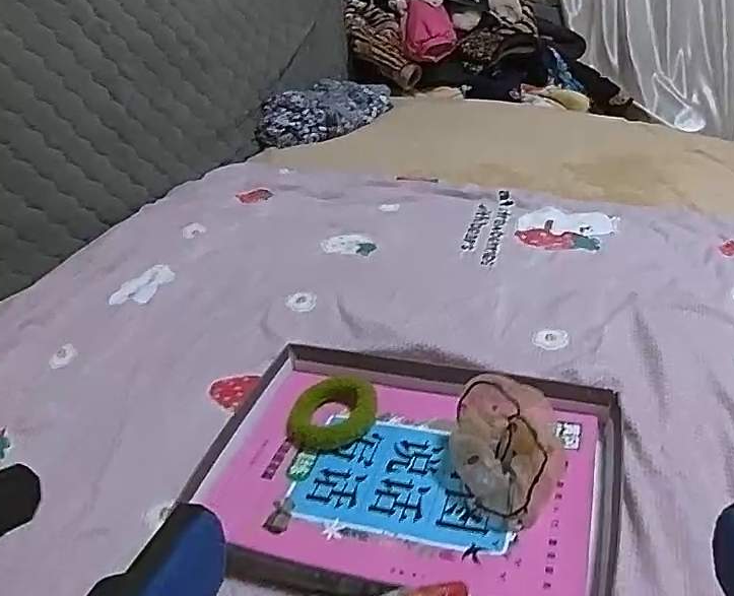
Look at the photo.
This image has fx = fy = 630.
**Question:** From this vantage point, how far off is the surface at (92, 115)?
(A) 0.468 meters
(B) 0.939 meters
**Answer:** B

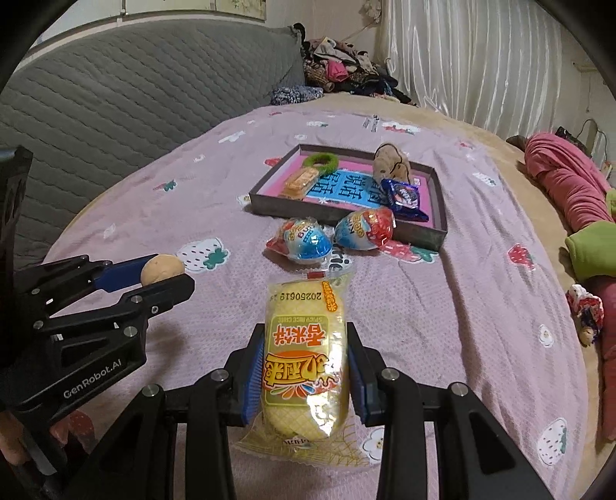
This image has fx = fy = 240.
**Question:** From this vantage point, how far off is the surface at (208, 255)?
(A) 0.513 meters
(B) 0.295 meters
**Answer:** B

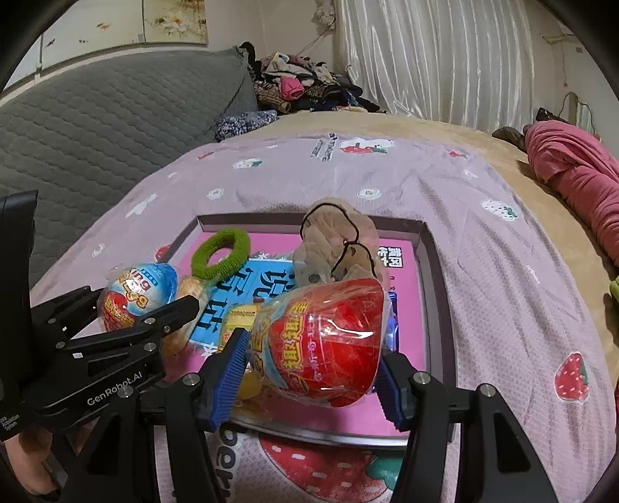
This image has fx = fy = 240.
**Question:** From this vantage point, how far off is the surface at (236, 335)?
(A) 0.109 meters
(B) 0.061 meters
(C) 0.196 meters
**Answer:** A

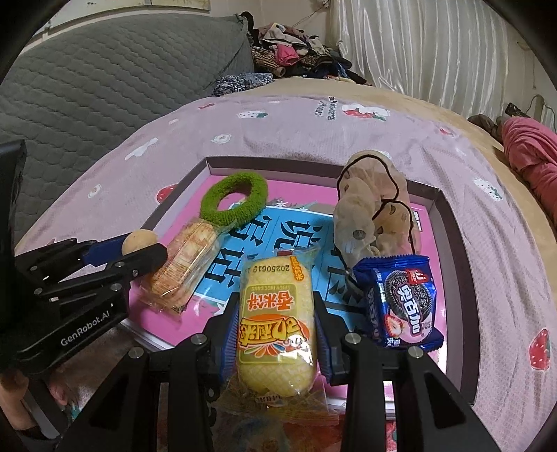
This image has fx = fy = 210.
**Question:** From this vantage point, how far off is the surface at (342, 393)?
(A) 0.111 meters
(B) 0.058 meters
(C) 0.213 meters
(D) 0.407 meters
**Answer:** A

